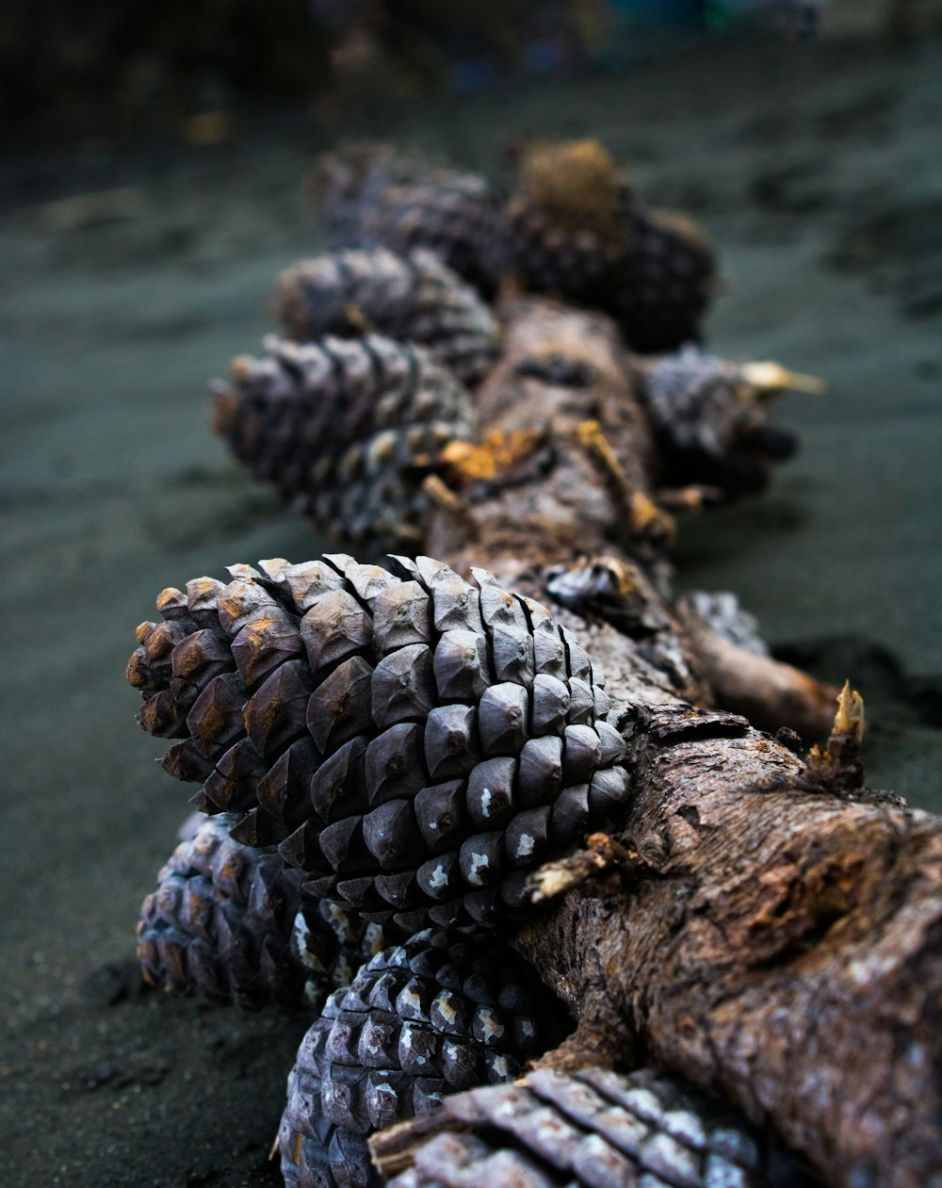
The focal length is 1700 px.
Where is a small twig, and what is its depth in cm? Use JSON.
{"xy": [585, 868], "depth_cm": 34.1}
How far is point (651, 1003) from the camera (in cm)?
33.4
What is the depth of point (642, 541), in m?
0.506
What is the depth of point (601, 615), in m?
0.446
